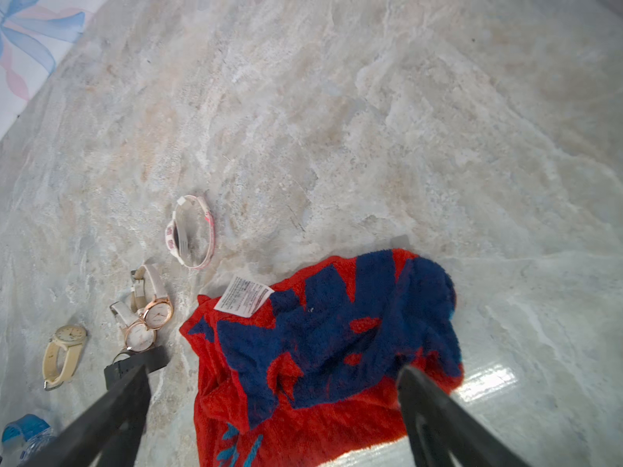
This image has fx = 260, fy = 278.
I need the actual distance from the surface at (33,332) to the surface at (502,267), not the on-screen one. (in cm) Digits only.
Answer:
54.8
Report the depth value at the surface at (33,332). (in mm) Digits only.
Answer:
323
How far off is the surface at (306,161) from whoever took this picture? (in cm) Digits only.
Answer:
24.4
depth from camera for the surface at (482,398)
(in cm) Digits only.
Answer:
19.4
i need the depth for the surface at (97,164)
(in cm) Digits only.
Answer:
32.2
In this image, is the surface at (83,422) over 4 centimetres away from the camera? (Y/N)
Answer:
Y
